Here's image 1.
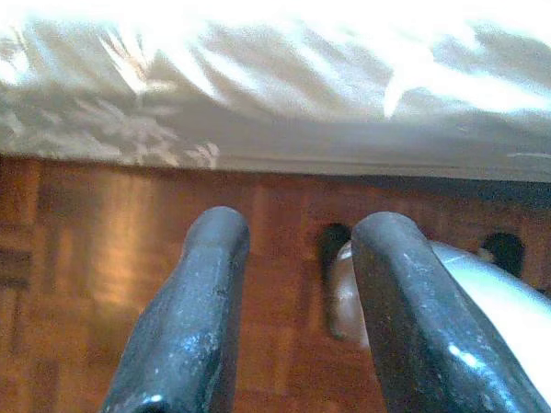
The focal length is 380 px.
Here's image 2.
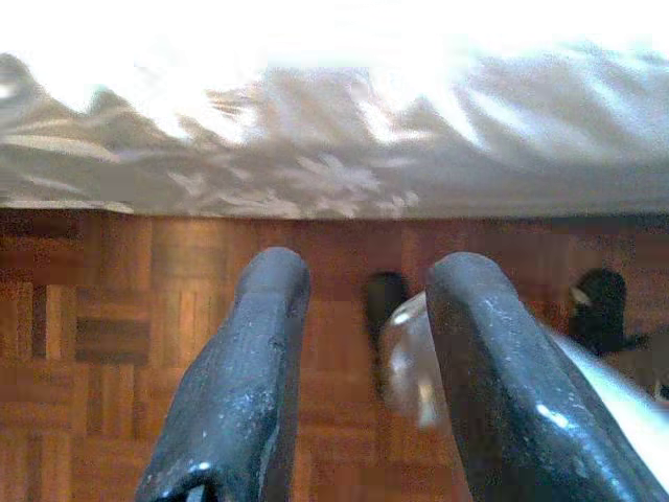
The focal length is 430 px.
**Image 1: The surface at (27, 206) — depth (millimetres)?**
701 mm

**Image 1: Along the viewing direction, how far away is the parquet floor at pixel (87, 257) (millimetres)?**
699 mm

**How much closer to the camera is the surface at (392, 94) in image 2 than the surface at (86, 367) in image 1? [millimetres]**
486 mm

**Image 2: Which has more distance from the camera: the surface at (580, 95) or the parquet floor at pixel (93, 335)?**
the parquet floor at pixel (93, 335)

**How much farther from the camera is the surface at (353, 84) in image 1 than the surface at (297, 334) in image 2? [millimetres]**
159 mm

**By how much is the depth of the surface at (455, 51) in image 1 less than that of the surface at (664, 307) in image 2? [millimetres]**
418 mm

